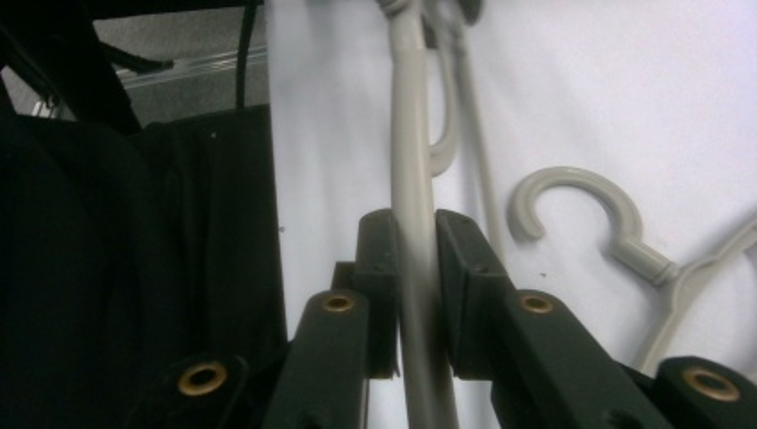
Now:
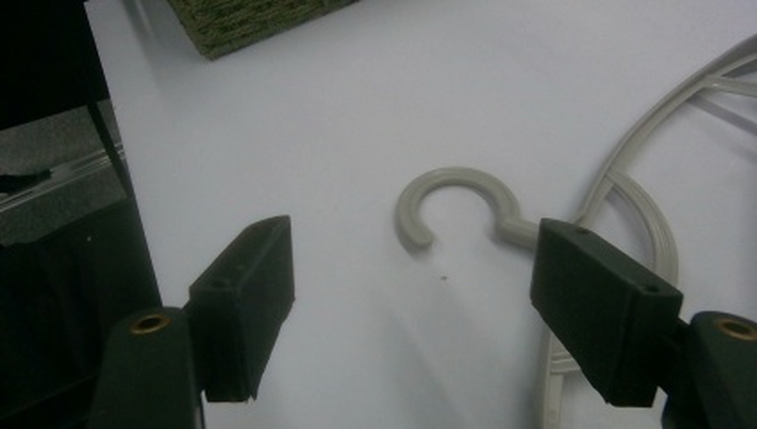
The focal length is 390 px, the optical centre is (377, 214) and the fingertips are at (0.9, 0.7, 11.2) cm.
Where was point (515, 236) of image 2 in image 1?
[629, 258]
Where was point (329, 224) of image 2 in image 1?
[443, 188]
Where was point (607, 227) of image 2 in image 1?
[737, 281]
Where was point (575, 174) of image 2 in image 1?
[717, 215]
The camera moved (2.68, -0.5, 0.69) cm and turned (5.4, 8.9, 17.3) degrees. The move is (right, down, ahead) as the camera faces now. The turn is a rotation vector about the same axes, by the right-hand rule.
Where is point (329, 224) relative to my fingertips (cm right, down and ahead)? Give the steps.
In image 1: (443, 188)
Lens distortion: small
With the camera's turn undone = (443, 188) rotated by (-5.4, -8.9, -17.3) degrees = (378, 215)
Shift in x = 378 - 329 = 49 px
Pixels from centre = 378 - 377 = 1 px
Depth = (focal length * move right - pixels from centre * move ahead) / shift = (390 * 2.68 - 1 * 0.69) / 49 = (1045.2 - 0.69) / 49 = 1044.51 / 49 = 21.3 cm
Right of the camera = (x - centre x) * depth / focal length = (329 - 377) * 21.3 / 390 = -2.6 cm
Down from the camera = (y - centre y) * depth / focal length = (224 - 214) * 21.3 / 390 = 0.5 cm
Offset = (right, down, depth) - fingertips = (-2.6, 0.5, 21.3) - (0.9, 0.7, 11.2) = (-3.5, -0.2, 10.1) cm
Between the fingers? no
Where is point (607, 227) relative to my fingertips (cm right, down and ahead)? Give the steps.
In image 1: (737, 281)
Lens distortion: small
With the camera's turn undone = (737, 281) rotated by (-5.4, -8.9, -17.3) degrees = (649, 218)
Shift in x = 649 - 607 = 42 px
Pixels from centre = 649 - 377 = 272 px
Depth = (focal length * move right - pixels from centre * move ahead) / shift = (390 * 2.68 - 272 * 0.69) / 42 = (1045.2 - 187.68) / 42 = 857.52 / 42 = 20.4 cm
Right of the camera = (x - centre x) * depth / focal length = (607 - 377) * 20.4 / 390 = 12.0 cm
Down from the camera = (y - centre y) * depth / focal length = (227 - 214) * 20.4 / 390 = 0.7 cm
Offset = (right, down, depth) - fingertips = (12.0, 0.7, 20.4) - (0.9, 0.7, 11.2) = (11.1, 0.0, 9.2) cm
Between the fingers? no
